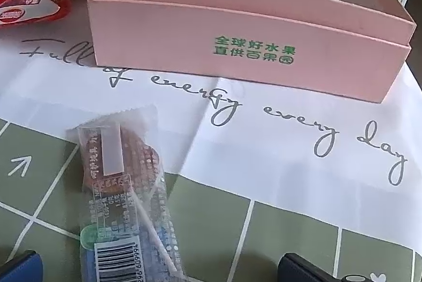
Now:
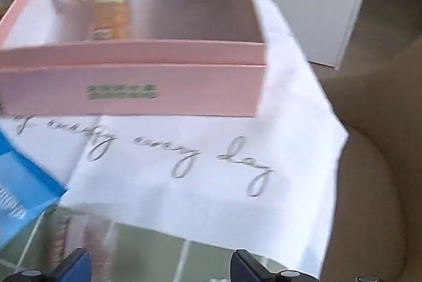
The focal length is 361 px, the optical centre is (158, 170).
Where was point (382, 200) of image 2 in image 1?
out of view
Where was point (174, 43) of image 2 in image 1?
[331, 2]
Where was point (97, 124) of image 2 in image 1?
[215, 86]
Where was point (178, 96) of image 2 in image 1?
[315, 66]
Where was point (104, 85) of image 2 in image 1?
[237, 39]
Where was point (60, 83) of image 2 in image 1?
[183, 28]
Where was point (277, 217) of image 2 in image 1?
[416, 209]
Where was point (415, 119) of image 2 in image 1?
out of view
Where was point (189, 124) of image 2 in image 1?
[319, 100]
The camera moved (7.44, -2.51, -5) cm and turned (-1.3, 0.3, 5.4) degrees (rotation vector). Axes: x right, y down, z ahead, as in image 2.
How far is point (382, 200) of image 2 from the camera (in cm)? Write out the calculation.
In image 1: out of view, so can't triangulate
Estimated depth: about 59.1 cm
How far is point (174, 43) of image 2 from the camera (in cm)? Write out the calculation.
In image 1: (331, 2)
Lens distortion: too large to triangulate
Estimated depth: about 21.3 cm
